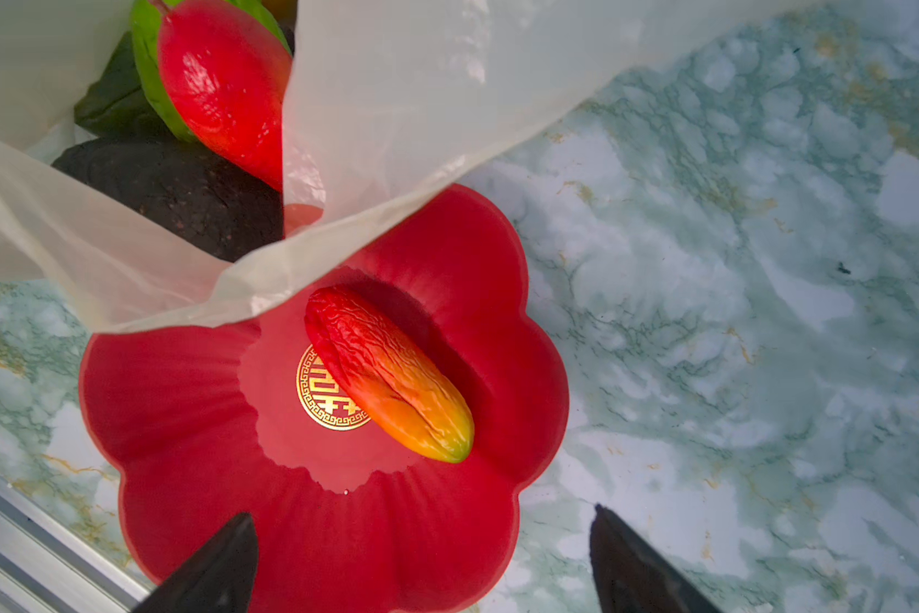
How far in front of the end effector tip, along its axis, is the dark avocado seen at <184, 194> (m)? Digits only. 0.096
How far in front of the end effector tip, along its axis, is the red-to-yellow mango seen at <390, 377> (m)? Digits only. 0.102
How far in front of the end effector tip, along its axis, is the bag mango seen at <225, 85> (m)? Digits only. 0.087
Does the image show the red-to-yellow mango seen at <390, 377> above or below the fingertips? above
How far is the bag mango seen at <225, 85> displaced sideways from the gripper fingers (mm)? left by 66
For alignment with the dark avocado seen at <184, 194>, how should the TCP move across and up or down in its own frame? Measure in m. left by 0.095 and up by 0.063
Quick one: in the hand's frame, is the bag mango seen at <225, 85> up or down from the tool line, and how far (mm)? up by 98
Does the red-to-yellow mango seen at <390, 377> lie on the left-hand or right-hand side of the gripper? left
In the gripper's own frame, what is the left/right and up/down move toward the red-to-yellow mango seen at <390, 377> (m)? left by 0.014 and down by 0.027
